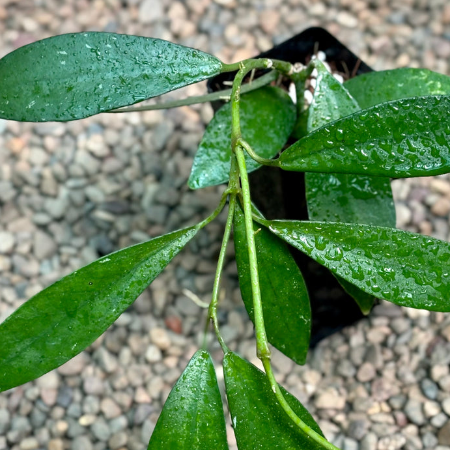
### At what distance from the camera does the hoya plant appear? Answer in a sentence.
The picture puts the hoya plant at a depth of 43.1 cm.

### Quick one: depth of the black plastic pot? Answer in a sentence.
From where the picture was taken, the black plastic pot is about 50.8 cm away.

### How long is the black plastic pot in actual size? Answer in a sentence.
From one end to the other, the black plastic pot is roughly 15.1 cm.

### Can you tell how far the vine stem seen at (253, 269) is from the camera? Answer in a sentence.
By my estimate, the vine stem seen at (253, 269) is 39.4 cm from the camera.

